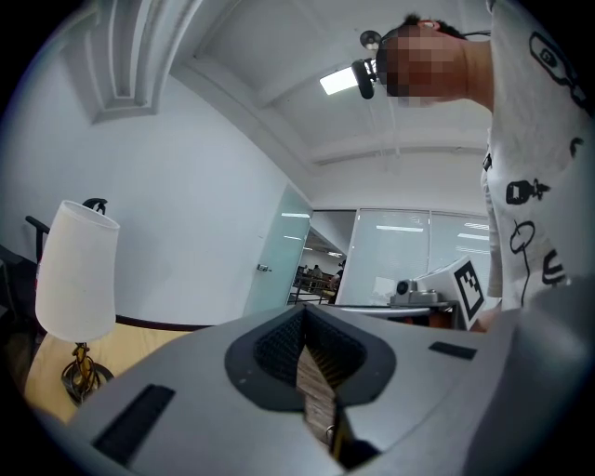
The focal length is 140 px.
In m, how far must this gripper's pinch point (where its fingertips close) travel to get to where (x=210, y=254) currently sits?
1.61

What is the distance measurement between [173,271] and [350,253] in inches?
88.07

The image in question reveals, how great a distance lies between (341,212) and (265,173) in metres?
1.51

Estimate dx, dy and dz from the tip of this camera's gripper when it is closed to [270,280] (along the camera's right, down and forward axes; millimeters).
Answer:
(-455, 596, 1938)

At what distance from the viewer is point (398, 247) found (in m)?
1.70

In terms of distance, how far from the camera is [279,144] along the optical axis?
2116 mm

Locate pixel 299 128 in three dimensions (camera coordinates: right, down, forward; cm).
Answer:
(0.3, -197.3, 216.9)

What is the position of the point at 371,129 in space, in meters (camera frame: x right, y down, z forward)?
(1.183, -1.783, 1.829)

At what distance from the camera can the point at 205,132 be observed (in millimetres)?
1159

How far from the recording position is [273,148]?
6.645 ft

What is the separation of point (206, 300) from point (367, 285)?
203.9 cm

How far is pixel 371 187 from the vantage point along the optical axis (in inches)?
86.30

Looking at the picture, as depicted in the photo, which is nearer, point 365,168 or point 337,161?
point 365,168

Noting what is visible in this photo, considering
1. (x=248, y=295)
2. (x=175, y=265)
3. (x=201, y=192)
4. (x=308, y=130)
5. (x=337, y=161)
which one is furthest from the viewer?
(x=337, y=161)

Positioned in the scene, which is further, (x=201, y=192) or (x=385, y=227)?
(x=385, y=227)

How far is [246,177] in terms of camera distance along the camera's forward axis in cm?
164.3

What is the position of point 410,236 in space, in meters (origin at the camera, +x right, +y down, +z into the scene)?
(1.530, -0.012, 1.646)

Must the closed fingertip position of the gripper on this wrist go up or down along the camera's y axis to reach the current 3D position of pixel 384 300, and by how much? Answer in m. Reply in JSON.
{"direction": "down", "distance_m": 0.779}

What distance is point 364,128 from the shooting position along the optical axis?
1.86 m

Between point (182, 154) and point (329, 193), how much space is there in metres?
2.36

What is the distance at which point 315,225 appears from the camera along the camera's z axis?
293.9cm

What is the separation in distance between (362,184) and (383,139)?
2.800 ft

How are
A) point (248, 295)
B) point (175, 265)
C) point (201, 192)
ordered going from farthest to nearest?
point (248, 295) > point (201, 192) > point (175, 265)

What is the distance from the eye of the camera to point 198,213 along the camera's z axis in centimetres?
124.7

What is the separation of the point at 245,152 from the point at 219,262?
1415 millimetres

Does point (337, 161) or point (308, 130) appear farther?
point (337, 161)

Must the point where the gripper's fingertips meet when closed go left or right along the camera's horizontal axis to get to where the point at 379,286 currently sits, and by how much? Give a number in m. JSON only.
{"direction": "right", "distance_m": 1.070}
